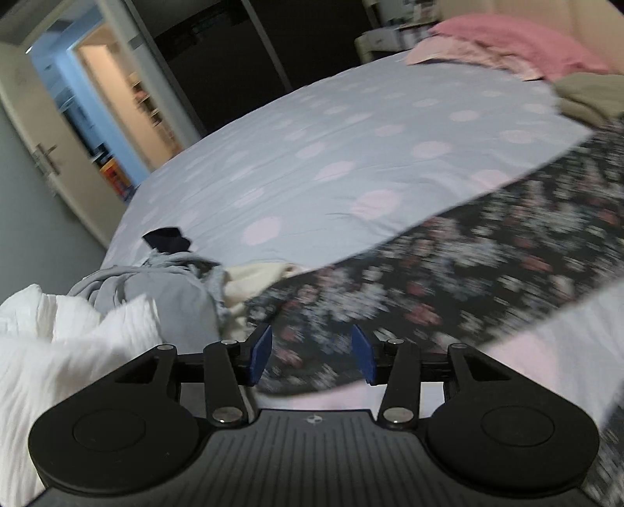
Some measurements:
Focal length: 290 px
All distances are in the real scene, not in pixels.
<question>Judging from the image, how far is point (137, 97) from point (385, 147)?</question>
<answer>About 382.4 cm, straight-line.</answer>
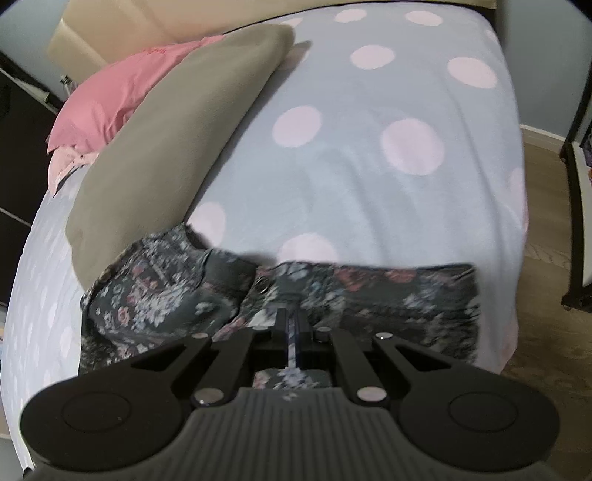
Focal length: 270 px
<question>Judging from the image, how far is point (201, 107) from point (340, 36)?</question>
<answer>About 28.6 cm, straight-line.</answer>
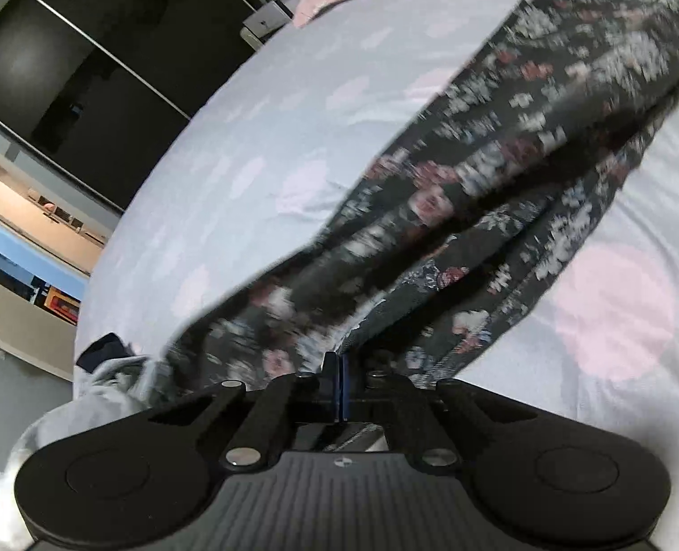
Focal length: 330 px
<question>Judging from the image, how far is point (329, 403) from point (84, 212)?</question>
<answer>About 238.3 cm, straight-line.</answer>
